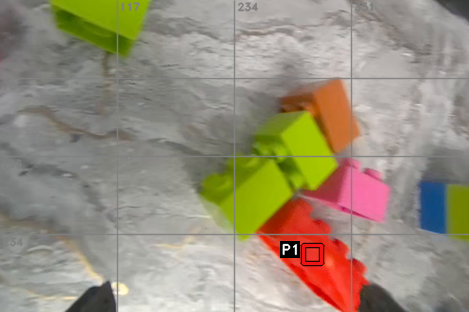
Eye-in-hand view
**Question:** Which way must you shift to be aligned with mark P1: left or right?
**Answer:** right

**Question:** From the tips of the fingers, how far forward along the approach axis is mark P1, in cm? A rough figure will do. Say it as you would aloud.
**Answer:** five centimetres

